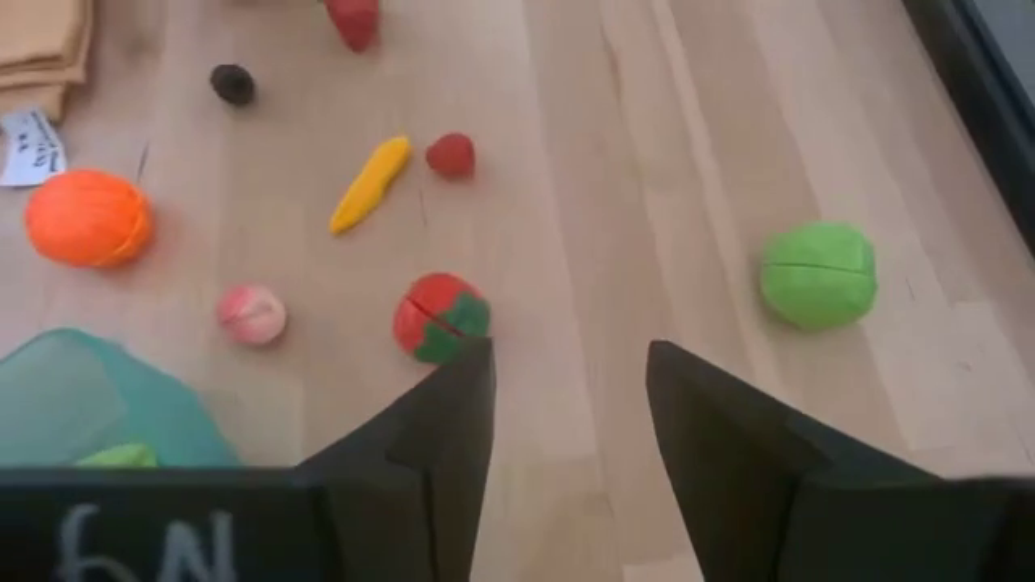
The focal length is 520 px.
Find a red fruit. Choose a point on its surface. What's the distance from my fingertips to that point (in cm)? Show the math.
Where the fingertips would meet: pixel (566, 375), depth ≈ 10.9 cm
Red fruit: pixel (450, 154), depth ≈ 28.6 cm
Ahead = object depth - fingertip depth = 28.6 - 10.9 = 17.7 cm
Right of the fingertips ≈ -4.6 cm
Down from the fingertips ≈ -9.1 cm
Total distance = √(ahead² + right² + down²) = √(17.7² + (-4.6)² + (-9.1)²) = 20.4 cm
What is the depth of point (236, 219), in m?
0.292
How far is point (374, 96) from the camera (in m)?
0.319
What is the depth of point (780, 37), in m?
0.327
